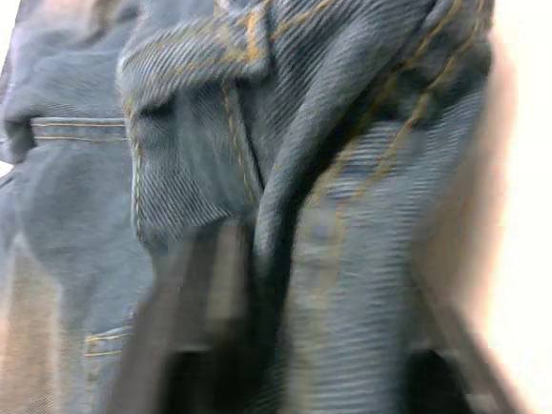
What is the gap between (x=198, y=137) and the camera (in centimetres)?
9.2

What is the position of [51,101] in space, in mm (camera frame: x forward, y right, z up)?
(150, -92, 43)

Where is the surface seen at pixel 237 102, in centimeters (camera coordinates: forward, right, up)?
(8.4, -0.9, 2.4)

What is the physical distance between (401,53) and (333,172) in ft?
0.080

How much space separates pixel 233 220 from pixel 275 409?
0.038 meters

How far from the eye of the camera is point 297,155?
7.2 cm

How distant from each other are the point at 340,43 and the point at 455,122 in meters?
0.027

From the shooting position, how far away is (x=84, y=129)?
139 millimetres

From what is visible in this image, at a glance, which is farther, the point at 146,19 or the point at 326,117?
the point at 146,19

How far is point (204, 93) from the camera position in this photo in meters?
0.087

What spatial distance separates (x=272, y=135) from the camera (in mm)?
84

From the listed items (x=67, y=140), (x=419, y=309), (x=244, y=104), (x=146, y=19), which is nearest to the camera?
(x=419, y=309)

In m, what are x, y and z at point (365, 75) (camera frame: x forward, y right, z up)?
(0.066, 0.016, 0.023)

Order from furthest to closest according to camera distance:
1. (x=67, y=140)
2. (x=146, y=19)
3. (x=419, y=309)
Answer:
(x=67, y=140)
(x=146, y=19)
(x=419, y=309)

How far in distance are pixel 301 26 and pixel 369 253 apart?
0.043 metres

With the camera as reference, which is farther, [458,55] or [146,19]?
[146,19]

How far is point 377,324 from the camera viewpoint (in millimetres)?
60

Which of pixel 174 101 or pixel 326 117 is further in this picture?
pixel 174 101

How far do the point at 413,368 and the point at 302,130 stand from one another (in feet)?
0.148

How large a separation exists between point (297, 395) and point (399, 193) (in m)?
0.039

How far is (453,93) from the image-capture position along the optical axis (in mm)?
72

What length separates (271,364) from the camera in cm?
6.9

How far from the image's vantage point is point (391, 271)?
0.205 ft
